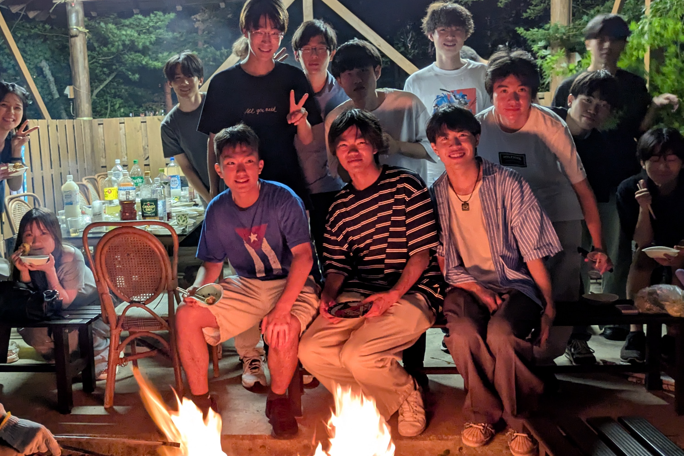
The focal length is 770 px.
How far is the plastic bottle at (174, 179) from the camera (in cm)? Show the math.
Opposite edges: (170, 157), (179, 200)
Actual span ≈ 30.5 cm
Apparent span = sqrt((179 - 170)^2 + (200 - 157)^2) = 44 px
Depth = focal length * actual span / apparent span = 770 * 30.5 / 44 = 533.8 cm
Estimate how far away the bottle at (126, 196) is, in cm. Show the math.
Opposite edges: (126, 173), (128, 220)
Actual span ≈ 28.7 cm
Apparent span = sqrt((128 - 126)^2 + (220 - 173)^2) = 47 px
Depth = focal length * actual span / apparent span = 770 * 28.7 / 47 = 470.2 cm
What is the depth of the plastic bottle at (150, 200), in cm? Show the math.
Opposite edges: (146, 176), (144, 218)
Actual span ≈ 25.0 cm
Apparent span = sqrt((146 - 144)^2 + (218 - 176)^2) = 42 px
Depth = focal length * actual span / apparent span = 770 * 25.0 / 42 = 458.3 cm
